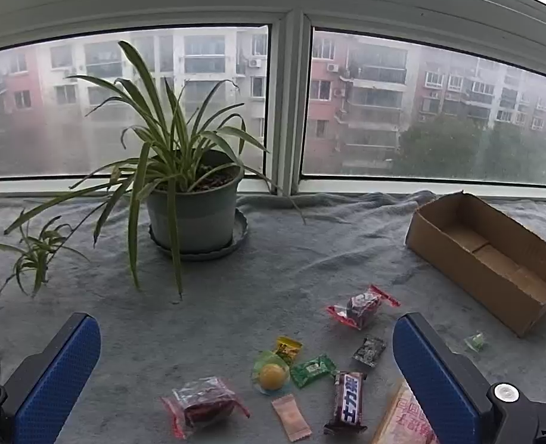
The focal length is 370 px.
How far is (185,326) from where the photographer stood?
404 millimetres

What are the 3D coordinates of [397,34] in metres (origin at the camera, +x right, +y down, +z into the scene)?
(0.214, -0.308, 0.530)

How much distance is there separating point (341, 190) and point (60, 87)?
1.824 feet

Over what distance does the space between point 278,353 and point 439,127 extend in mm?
543

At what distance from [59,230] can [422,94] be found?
27.19 inches

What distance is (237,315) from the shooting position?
1.393 feet

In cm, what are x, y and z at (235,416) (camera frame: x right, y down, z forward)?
(-3.3, 18.5, 31.3)

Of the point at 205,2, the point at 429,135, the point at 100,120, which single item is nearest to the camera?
the point at 205,2

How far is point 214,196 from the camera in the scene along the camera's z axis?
1.490 ft

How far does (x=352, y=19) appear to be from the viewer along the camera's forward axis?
49.8 cm

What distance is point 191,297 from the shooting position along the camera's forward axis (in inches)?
17.54

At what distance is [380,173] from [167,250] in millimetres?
439

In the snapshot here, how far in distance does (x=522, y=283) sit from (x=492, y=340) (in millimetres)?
150

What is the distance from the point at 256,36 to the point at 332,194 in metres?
0.31

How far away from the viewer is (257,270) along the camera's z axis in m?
0.49

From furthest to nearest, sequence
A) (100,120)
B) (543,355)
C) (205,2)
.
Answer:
(100,120), (205,2), (543,355)

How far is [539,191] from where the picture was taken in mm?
746

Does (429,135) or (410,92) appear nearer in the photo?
(410,92)

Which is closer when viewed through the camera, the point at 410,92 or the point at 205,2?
the point at 205,2

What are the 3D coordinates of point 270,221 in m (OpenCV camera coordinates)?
(-0.003, -0.001, 0.598)

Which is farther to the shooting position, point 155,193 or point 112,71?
point 112,71

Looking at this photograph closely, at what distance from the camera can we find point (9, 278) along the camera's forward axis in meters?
0.42

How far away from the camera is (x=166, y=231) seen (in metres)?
0.48
